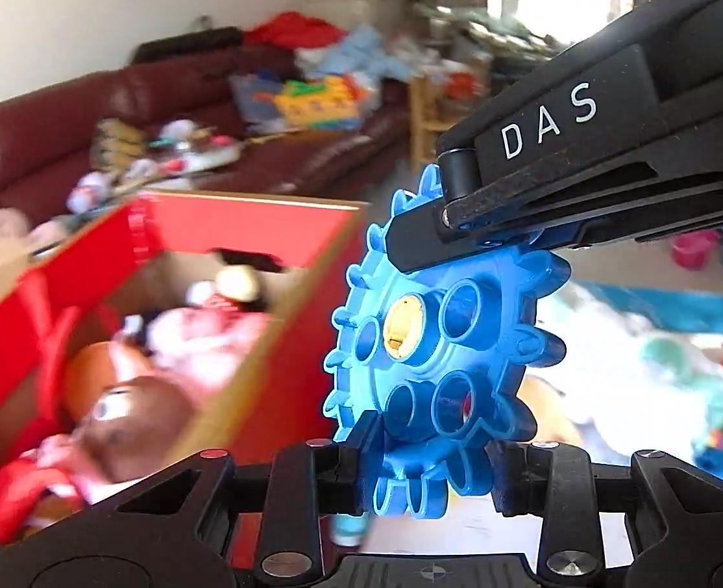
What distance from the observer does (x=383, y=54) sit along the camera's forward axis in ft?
8.75

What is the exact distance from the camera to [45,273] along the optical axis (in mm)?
379

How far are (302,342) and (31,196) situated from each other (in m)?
1.42

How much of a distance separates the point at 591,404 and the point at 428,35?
16.193ft

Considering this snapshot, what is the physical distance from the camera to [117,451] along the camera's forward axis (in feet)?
0.91

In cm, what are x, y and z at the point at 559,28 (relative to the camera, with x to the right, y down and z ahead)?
(216.9, -309.9, 466.6)

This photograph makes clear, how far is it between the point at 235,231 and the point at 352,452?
0.40 meters

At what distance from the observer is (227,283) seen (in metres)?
0.49

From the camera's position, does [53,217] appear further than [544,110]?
Yes

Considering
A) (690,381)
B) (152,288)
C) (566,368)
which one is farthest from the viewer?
(152,288)

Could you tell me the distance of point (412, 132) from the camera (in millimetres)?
2758

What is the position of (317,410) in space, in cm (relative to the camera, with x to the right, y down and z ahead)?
(-3.7, 9.4, 38.6)

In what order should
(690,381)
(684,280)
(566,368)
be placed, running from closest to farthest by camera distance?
(690,381) → (566,368) → (684,280)

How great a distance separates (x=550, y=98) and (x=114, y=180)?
1674 mm

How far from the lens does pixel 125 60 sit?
1798 millimetres

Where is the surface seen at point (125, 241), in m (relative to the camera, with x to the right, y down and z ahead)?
(-0.254, -0.056, 0.474)

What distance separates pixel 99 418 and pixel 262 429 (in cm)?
12.0

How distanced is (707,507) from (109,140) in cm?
184.7

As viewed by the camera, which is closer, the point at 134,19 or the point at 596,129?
the point at 596,129

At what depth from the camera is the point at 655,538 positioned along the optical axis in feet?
0.21

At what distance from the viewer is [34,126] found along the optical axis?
128.7cm

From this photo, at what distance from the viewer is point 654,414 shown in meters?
0.36

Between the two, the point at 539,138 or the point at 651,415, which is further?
the point at 651,415
